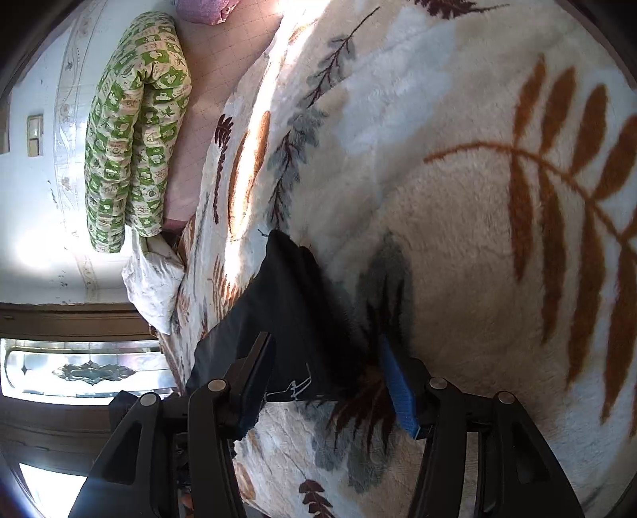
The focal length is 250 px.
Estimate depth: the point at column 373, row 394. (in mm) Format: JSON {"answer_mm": 120}
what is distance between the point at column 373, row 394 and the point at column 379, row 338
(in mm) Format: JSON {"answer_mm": 34}
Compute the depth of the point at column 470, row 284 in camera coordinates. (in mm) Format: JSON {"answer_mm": 83}
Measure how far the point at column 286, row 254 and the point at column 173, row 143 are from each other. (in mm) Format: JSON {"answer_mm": 404}
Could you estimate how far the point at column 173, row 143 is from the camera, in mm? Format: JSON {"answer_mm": 356}
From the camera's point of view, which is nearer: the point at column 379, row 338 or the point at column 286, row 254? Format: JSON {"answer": "point at column 379, row 338"}
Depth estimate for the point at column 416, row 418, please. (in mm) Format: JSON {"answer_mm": 65}
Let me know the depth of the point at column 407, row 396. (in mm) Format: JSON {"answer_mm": 74}
